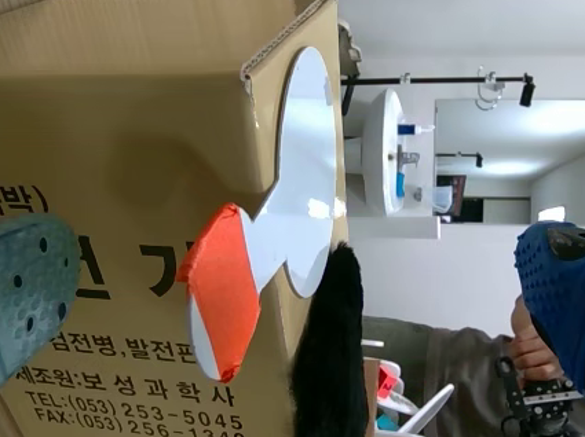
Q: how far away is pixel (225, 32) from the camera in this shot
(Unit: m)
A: approx. 0.135m
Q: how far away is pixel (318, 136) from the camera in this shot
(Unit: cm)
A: approx. 15.7cm
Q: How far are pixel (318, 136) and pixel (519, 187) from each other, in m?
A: approx. 2.615m
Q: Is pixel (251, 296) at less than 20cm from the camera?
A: yes
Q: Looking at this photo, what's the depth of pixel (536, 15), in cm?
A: approx. 195.3cm
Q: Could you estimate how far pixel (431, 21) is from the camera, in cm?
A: approx. 208.1cm
